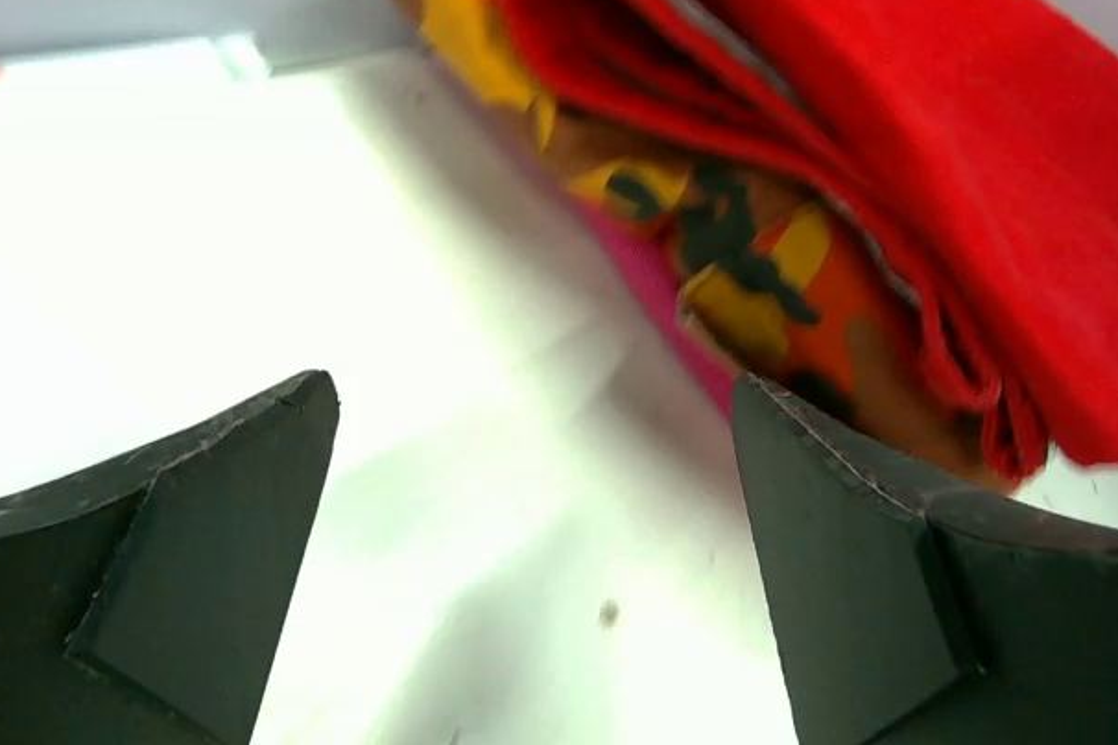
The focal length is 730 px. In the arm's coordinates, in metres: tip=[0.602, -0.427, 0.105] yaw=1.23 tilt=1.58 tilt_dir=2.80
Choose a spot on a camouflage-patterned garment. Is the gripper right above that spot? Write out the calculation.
Camouflage-patterned garment: at (755, 257)
Spot straight below the gripper: (431, 512)
Error right in the picture ≈ 0.065 m
Error up in the picture ≈ 0.059 m
Picture right, in the arm's axes = (cos(yaw), sin(yaw)) = (cos(1.23), sin(1.23)) = (0.334, 0.942)
Picture up, in the arm's axes = (-sin(yaw), cos(yaw)) = (-0.942, 0.334)
Move = error right * picture right + error up * picture up = 0.065 * (0.334, 0.942) + 0.059 * (-0.942, 0.334) = (-0.034, 0.081) m
Goal = tip + move = (0.602, -0.427) + (-0.034, 0.081) = (0.568, -0.346) m
Distance to move = sqrt((-0.034)^2 + 0.081^2) = 0.088 m
Lined up (within 0.02 m)? 0.088 >= 0.02, so no
